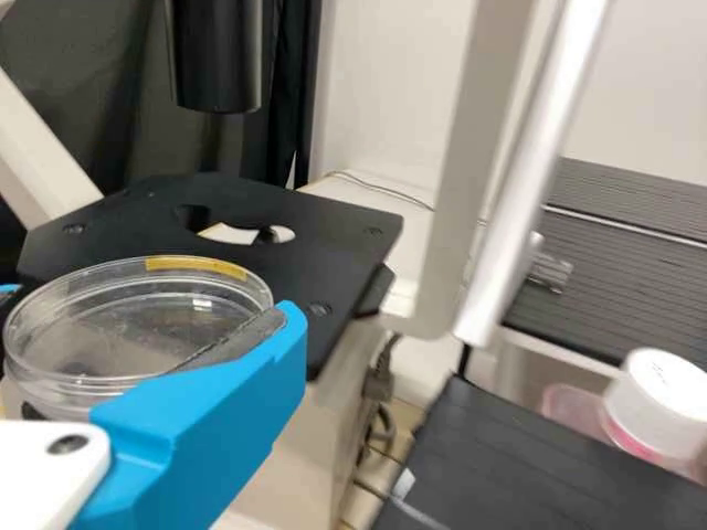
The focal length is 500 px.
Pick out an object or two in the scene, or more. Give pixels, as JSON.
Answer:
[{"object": "clear round petri dish", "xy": [133, 337]}]

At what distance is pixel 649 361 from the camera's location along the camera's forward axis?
233 millimetres

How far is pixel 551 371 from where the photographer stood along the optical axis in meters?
0.272

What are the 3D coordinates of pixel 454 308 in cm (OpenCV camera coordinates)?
(5.2, 2.3, 25.6)

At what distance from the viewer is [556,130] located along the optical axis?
0.755 ft

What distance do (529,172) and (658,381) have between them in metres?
0.109

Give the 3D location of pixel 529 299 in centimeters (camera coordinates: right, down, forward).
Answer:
(10.8, 2.2, 30.7)

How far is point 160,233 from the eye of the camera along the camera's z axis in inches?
11.79

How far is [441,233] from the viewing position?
0.244 m

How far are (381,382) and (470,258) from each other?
10.7 cm

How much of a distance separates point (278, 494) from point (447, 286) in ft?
0.542

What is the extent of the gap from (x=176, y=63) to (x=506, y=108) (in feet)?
0.525

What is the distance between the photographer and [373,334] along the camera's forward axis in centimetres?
30.2

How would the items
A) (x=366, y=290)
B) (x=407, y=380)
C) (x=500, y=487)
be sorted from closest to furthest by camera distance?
(x=500, y=487), (x=366, y=290), (x=407, y=380)

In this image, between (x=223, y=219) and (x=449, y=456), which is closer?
(x=449, y=456)

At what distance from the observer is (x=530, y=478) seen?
19.3cm

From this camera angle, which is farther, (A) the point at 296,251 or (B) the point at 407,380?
(B) the point at 407,380

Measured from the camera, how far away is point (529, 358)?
27.5 centimetres
